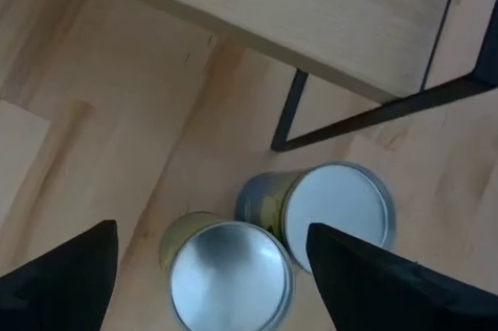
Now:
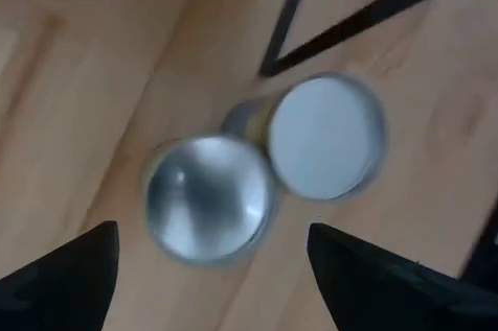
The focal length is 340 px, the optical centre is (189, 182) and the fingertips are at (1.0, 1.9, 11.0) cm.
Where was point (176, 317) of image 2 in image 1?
out of view
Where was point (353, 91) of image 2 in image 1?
[361, 178]
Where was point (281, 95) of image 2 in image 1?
[294, 183]
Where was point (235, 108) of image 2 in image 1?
[252, 180]
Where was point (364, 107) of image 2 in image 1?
[373, 193]
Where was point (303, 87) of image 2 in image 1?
[316, 173]
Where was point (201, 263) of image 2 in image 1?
out of view
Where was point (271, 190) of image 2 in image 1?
[289, 274]
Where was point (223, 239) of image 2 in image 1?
[243, 321]
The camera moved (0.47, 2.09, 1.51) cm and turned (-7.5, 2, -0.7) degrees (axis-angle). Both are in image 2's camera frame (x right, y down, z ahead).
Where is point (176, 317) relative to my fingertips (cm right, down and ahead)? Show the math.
Match in image 1: out of view, so can't triangulate
Depth by eye ≈ 27.2 cm
Right of the camera = (x - centre x) · depth / focal length = (176 - 189) · 27.2 / 340 = -1.0 cm
Down from the camera = (y - centre y) · depth / focal length = (317 - 182) · 27.2 / 340 = 10.8 cm
From the fingertips = (right, down, depth) - fingertips = (-1.0, 10.8, 27.2) - (1.0, 1.9, 11.0) = (-2.0, 8.9, 16.2) cm
Would closing now pinch that exact spot? no
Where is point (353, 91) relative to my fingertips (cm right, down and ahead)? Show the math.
Match in image 1: (361, 178)
Lens distortion: small
Corrected for the turn = (361, 178) rotated by (7.5, -2, 0.7) degrees = (348, 136)
Shift in y = 136 - 91 = 45 px
Pixels from centre = 136 - 182 = -46 px
Depth = (focal length · move down - pixels from centre · move ahead) / shift = (340 · 2.09 - (-46) · 1.51) / 45 = (710.6 - (-69.46)) / 45 = 780.06 / 45 = 17.3 cm
Right of the camera = (x - centre x) · depth / focal length = (353 - 189) · 17.3 / 340 = 8.3 cm
Down from the camera = (y - centre y) · depth / focal length = (91 - 182) · 17.3 / 340 = -4.6 cm
From the fingertips = (right, down, depth) - fingertips = (8.3, -4.6, 17.3) - (1.0, 1.9, 11.0) = (7.3, -6.5, 6.3) cm
Would closing now pinch that exact spot? no
